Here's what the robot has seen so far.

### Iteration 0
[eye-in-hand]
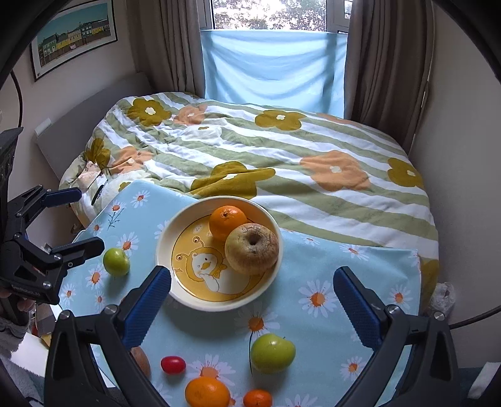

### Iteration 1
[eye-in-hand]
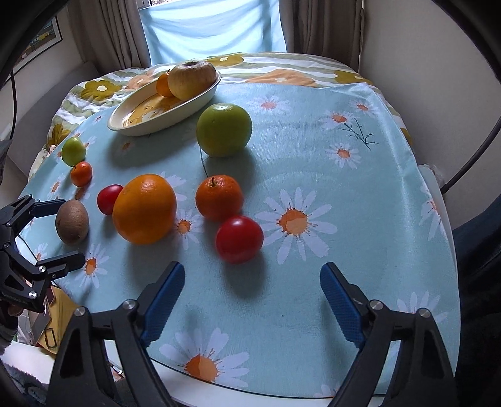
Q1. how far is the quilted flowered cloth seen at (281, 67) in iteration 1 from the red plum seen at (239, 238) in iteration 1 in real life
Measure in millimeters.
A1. I get 954 mm.

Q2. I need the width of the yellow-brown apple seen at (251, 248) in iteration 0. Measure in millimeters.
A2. 70 mm, roughly.

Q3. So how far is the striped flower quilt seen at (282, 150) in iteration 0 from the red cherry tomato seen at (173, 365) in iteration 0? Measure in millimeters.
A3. About 798 mm, straight-line.

